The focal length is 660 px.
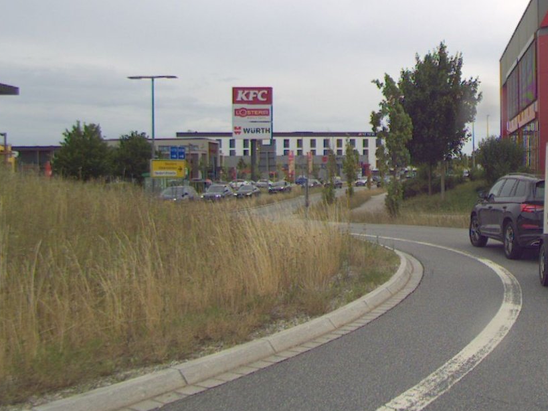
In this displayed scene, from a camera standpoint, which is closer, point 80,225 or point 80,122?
point 80,225

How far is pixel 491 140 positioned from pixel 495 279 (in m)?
27.7

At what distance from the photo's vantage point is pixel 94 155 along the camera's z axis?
60.4m

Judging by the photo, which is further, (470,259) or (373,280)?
(470,259)

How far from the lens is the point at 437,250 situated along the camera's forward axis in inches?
502

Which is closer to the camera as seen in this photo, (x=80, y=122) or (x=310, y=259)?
(x=310, y=259)

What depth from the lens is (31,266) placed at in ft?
23.7

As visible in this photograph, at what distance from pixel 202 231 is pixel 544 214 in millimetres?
5242

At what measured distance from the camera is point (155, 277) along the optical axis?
802cm

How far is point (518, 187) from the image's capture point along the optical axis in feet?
37.6

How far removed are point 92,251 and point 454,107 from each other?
27.2 meters

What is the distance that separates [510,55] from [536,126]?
13.5 metres

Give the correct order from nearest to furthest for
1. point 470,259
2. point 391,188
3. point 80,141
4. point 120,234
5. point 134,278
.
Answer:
point 134,278, point 120,234, point 470,259, point 391,188, point 80,141

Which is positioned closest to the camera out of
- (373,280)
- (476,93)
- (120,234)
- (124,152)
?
(373,280)

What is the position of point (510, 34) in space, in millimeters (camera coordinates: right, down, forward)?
(17713, -12422, 46880)

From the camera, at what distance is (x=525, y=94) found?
128ft

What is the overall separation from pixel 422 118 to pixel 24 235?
26.9 m

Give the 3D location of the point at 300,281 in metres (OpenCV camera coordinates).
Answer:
(0.36, 0.89, 8.28)

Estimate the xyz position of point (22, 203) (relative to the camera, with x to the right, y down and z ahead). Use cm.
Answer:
(-323, -5, 965)

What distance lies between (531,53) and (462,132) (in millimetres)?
7410

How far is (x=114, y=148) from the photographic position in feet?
230

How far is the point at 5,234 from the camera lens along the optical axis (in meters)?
8.03

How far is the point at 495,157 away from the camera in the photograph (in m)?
35.1
